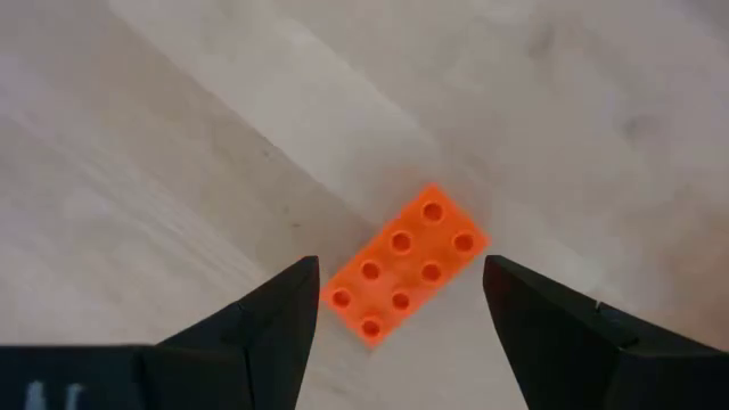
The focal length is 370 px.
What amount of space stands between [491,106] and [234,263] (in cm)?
13.0

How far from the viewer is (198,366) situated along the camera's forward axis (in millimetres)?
45

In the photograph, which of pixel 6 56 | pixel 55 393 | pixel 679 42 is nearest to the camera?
pixel 55 393

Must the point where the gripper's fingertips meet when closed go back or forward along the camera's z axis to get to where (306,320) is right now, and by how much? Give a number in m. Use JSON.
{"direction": "back", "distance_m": 0.019}

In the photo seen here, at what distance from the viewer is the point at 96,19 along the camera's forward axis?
0.16 meters

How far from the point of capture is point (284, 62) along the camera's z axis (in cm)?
15.3

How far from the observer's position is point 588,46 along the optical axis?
13.9 cm

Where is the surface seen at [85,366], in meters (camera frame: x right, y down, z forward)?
(-0.027, 0.015, 0.035)

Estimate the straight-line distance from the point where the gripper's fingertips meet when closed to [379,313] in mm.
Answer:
36

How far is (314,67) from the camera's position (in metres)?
0.15

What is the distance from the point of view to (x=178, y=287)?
0.567 feet

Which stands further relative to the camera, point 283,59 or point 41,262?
point 41,262

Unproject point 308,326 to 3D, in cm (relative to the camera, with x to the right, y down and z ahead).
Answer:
(-1.5, 3.0, 9.2)

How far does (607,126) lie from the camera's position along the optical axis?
0.14 m

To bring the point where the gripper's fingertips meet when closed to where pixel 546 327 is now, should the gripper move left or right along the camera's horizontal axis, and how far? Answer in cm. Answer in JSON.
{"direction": "right", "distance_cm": 2.6}

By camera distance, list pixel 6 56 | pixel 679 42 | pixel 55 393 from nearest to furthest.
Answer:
pixel 55 393 < pixel 679 42 < pixel 6 56

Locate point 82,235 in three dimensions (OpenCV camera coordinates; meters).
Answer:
(-0.136, 0.014, 0.175)

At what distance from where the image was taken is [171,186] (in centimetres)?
16.6

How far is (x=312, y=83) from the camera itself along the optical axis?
0.502ft

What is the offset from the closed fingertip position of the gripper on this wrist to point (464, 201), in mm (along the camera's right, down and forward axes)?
(30, -21, 43)

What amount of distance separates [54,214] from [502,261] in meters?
0.20

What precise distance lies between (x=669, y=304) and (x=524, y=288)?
0.364ft

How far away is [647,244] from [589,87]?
0.07 meters

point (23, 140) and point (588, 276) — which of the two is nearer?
point (588, 276)

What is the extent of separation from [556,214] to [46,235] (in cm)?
23.4

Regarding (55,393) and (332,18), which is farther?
(332,18)

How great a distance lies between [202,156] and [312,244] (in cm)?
6.2
